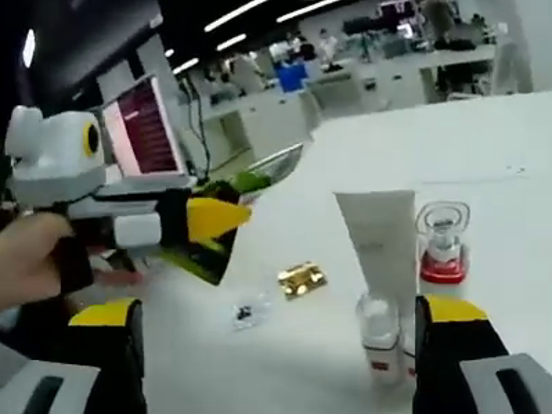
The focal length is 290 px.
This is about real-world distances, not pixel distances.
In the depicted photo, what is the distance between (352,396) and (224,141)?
3.91m

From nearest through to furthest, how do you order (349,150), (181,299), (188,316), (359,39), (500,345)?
(500,345) → (188,316) → (181,299) → (349,150) → (359,39)

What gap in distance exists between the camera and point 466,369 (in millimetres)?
62

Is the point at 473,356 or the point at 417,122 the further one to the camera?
the point at 417,122

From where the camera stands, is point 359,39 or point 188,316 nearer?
point 188,316

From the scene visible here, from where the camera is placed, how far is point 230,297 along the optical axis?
1.494 ft

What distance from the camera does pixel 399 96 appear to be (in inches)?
83.43

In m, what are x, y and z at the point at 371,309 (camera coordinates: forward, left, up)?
(0.197, -0.068, -0.076)

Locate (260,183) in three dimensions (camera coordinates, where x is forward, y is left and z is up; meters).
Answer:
(0.222, 0.012, 0.018)

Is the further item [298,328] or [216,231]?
[298,328]

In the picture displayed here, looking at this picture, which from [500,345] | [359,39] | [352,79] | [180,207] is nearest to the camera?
[500,345]

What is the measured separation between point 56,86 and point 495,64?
79.81 inches

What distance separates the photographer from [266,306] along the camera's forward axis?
1.341ft

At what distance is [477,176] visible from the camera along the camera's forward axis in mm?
469

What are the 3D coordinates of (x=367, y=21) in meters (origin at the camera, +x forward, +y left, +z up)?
(4.636, -1.786, 3.531)

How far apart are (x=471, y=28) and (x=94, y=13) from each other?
363.3 centimetres

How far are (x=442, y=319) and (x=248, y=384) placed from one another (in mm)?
284

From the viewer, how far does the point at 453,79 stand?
2.67 meters

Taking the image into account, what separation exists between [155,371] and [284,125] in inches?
105.10

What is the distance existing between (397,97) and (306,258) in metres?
2.13

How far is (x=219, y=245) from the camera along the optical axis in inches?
8.93

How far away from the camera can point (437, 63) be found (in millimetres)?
1872

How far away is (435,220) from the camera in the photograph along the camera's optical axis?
0.18 m
